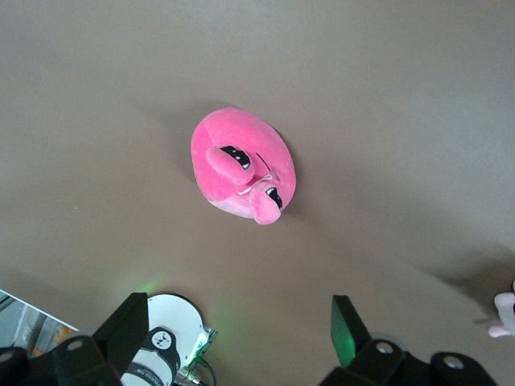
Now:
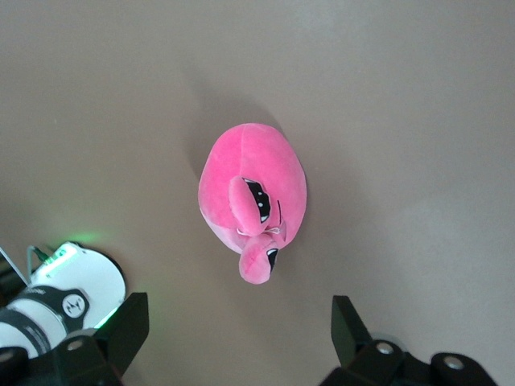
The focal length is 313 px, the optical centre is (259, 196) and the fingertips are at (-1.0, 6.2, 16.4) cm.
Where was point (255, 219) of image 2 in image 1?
[237, 168]
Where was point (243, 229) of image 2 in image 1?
[235, 182]
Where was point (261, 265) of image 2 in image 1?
[267, 204]
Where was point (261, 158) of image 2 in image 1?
[226, 130]
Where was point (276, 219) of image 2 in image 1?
[263, 168]
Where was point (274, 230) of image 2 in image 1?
[267, 177]
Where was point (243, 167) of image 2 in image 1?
[215, 143]
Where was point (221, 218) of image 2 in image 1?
[222, 191]
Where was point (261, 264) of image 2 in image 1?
[265, 203]
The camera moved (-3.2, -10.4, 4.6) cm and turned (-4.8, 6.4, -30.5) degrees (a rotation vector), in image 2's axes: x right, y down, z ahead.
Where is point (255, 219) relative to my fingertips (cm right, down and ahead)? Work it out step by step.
In image 1: (237, 168)
Lens distortion: small
Without the rotation = (237, 168) rotated by (4.8, -6.4, 30.5) degrees = (227, 125)
Disparity in y = 125 − 219 = -94 px
Pixels from centre = 125 − 196 = -71 px
Depth = (focal length × move down − pixels from centre × move ahead) / disparity = (313 × (-10.4) − (-71) × 4.6) / (-94) = (-3255.2 − (-326.6)) / (-94) = -2928.6 / (-94) = 31.2 cm
Right of the camera = (x − centre x) × depth / focal length = (255 − 259) × 31.2 / 313 = -0.4 cm
Down from the camera = (y − centre y) × depth / focal length = (219 − 196) × 31.2 / 313 = 2.3 cm
From the fingertips = (right, down, depth) − fingertips = (-0.4, 2.3, 31.2) − (-1.0, 6.2, 16.4) = (0.6, -3.9, 14.8) cm
Between the fingers? no
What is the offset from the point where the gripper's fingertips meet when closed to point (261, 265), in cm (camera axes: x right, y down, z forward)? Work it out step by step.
In image 1: (267, 204)
Lens distortion: small
Without the rotation = (267, 204) rotated by (4.8, -6.4, 30.5) degrees = (235, 173)
Disparity in y = 173 − 265 = -92 px
Pixels from centre = 173 − 196 = -23 px
Depth = (focal length × move down − pixels from centre × move ahead) / disparity = (313 × (-10.4) − (-23) × 4.6) / (-92) = (-3255.2 − (-105.8)) / (-92) = -3149.4 / (-92) = 34.2 cm
Right of the camera = (x − centre x) × depth / focal length = (261 − 259) × 34.2 / 313 = 0.2 cm
Down from the camera = (y − centre y) × depth / focal length = (265 − 196) × 34.2 / 313 = 7.5 cm
From the fingertips = (right, down, depth) − fingertips = (0.2, 7.5, 34.2) − (-1.0, 6.2, 16.4) = (1.2, 1.3, 17.8) cm
Between the fingers? no
